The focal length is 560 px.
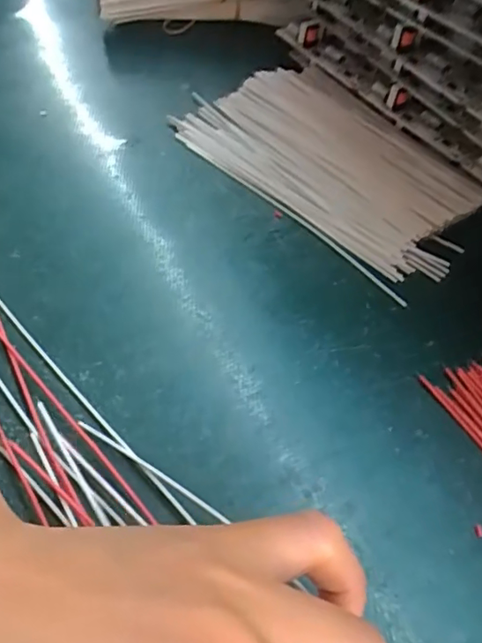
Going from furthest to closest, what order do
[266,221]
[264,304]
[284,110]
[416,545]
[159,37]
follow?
[159,37] → [284,110] → [266,221] → [264,304] → [416,545]

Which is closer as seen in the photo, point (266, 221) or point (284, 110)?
point (266, 221)

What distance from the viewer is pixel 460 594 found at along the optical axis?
16.8cm

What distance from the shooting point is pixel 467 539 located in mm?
178

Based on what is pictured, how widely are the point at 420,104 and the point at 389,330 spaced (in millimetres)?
126

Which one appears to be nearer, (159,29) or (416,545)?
(416,545)

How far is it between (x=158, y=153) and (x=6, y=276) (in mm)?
103

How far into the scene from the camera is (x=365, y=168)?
0.906 ft

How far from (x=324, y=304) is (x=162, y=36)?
0.709 feet

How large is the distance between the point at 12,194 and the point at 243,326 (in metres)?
0.133

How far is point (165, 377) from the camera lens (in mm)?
207

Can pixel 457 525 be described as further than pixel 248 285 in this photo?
No

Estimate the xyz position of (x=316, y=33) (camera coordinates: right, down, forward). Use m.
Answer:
(0.042, -0.158, 0.311)

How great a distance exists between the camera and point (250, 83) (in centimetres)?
30.5

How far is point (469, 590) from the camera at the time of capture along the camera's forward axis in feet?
0.554

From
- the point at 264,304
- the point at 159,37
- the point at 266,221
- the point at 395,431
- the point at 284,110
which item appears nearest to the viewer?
the point at 395,431

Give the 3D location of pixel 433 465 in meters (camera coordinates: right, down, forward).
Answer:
(0.066, 0.049, 0.192)

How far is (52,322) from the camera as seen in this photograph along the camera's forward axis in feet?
0.716

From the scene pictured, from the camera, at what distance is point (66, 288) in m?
0.227

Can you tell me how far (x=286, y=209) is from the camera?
0.262 metres

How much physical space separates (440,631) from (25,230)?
0.218 meters

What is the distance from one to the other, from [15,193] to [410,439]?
20.8 cm

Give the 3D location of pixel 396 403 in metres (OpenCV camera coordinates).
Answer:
(0.057, 0.030, 0.206)
